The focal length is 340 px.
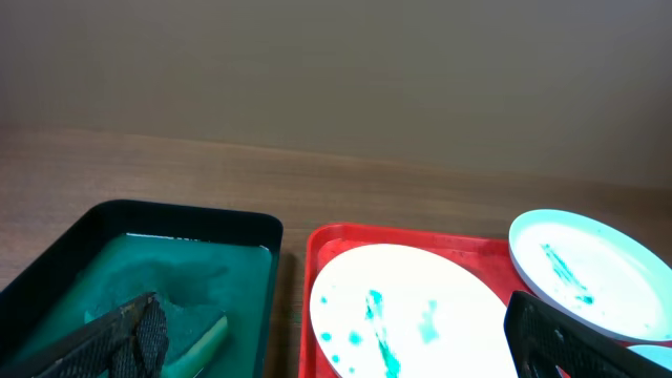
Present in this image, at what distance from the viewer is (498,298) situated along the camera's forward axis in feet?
1.074

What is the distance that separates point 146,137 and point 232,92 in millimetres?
166

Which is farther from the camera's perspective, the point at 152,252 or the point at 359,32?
the point at 359,32

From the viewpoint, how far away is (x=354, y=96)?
1.869 ft

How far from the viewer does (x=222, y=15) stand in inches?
19.18

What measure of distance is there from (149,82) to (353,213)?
375 mm

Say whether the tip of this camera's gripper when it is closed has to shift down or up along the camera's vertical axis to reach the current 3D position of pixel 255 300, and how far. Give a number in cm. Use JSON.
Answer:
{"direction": "down", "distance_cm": 6.6}

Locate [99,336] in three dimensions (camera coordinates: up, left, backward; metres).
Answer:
(-0.031, 0.050, -0.070)

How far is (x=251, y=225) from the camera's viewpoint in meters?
0.356

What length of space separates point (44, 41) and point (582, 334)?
665 mm

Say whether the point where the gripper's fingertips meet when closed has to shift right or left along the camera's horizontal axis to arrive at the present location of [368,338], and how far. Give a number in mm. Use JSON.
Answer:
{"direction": "right", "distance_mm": 27}

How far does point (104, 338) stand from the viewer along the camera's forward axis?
7.2cm

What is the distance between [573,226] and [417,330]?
297mm

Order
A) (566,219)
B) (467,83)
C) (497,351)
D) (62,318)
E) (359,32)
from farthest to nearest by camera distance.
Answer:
(467,83)
(359,32)
(566,219)
(497,351)
(62,318)

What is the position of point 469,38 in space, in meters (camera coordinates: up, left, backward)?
(0.242, -0.212, -0.541)

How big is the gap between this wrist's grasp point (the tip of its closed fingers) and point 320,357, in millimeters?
200

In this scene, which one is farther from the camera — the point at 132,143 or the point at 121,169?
the point at 132,143

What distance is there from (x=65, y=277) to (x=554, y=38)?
2.372 ft

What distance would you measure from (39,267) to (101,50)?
371 millimetres

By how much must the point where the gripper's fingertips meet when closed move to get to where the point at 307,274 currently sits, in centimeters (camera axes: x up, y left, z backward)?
(-4.8, 2.8, -23.3)

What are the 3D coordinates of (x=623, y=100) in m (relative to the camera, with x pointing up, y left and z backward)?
(0.167, -0.533, -0.628)

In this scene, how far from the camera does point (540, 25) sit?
54.2cm

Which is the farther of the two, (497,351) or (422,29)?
(422,29)

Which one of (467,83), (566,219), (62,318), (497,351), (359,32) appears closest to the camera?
(62,318)

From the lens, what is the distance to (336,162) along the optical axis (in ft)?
1.956

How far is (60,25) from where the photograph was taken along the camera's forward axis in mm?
471

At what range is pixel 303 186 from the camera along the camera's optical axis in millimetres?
505
